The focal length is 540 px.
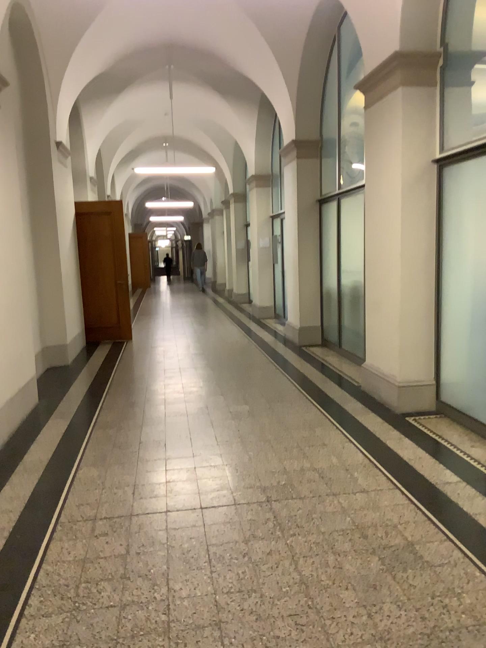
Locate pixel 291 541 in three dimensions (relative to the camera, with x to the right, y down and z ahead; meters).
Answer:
(0.24, 1.11, 2.72)

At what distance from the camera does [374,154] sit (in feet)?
16.4

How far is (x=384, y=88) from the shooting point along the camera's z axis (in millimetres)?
4719

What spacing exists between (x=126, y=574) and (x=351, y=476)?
62.6 inches

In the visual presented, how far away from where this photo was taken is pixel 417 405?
4.72 metres

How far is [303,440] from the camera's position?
13.5 ft

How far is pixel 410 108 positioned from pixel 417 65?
13.4 inches

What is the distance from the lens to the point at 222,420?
4645 millimetres

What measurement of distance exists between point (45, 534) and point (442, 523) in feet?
6.92

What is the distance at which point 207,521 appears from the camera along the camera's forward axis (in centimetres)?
295

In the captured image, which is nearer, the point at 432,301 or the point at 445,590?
the point at 445,590

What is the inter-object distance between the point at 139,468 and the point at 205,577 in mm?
1359

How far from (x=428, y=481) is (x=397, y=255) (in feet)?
6.85

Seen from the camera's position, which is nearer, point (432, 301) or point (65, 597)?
point (65, 597)

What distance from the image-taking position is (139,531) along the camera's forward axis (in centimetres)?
288

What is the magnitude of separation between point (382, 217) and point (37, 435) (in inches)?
139

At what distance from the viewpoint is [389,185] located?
4770 mm

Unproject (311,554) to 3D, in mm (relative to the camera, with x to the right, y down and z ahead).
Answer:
(325, 1122, 2604)

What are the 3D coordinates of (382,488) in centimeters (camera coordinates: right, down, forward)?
(84, 101, 328)

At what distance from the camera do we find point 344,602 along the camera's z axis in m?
2.25
